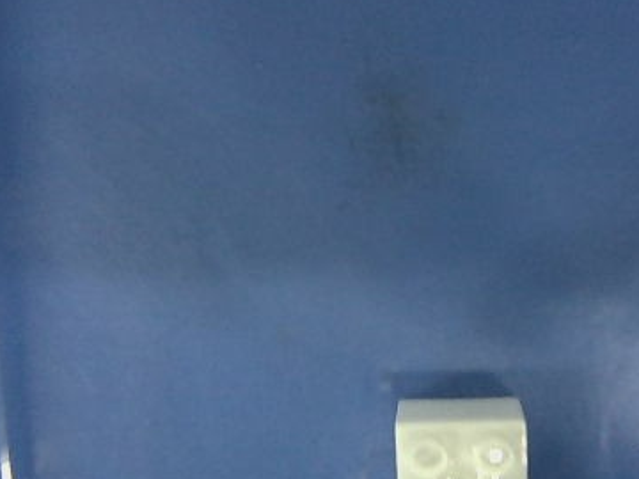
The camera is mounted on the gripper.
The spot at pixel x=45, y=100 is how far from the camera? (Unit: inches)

8.7 in.

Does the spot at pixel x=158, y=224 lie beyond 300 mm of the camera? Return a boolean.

False

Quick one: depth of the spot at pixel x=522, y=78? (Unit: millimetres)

201 mm.

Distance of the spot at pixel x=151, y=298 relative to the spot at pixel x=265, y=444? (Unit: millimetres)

50 mm.

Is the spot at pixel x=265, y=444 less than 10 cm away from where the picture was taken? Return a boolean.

False

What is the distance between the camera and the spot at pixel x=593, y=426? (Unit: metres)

0.211 m.

